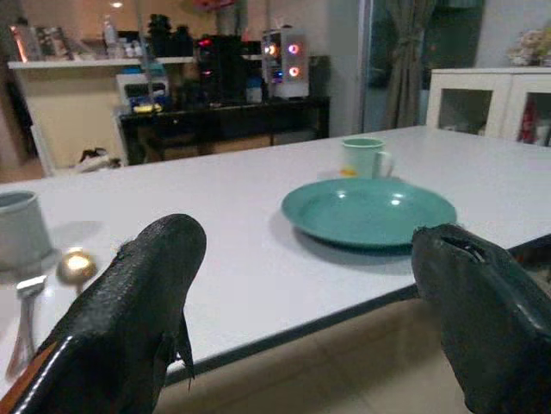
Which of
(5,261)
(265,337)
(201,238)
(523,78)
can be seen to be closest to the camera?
(201,238)

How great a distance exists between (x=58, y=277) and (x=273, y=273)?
0.767ft

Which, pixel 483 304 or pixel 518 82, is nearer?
pixel 483 304

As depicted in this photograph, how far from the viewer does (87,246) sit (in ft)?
1.443

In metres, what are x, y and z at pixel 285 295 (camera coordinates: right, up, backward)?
(0.007, -0.086, -0.340)

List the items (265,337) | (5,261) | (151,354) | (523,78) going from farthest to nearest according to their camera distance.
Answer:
1. (523,78)
2. (5,261)
3. (265,337)
4. (151,354)

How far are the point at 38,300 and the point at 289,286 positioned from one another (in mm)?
251

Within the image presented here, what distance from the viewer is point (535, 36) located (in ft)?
4.188

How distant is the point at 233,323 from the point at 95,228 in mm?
297

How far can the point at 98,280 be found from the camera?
66 millimetres

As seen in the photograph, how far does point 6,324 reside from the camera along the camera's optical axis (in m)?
0.317

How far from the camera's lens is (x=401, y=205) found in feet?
1.641

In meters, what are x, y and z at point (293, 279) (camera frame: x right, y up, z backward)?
(0.015, -0.076, -0.365)

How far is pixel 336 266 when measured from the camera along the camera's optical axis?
383mm

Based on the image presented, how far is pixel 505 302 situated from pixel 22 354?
0.342m

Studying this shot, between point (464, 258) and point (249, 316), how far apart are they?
0.262 metres

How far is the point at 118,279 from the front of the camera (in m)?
0.066

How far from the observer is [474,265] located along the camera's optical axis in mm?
73

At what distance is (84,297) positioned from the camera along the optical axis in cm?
6.2

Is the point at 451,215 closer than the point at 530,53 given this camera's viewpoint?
Yes

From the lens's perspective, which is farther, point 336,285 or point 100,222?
point 100,222

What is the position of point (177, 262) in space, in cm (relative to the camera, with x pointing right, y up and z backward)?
(-2.4, -1.4, -8.4)

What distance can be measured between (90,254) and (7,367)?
169mm
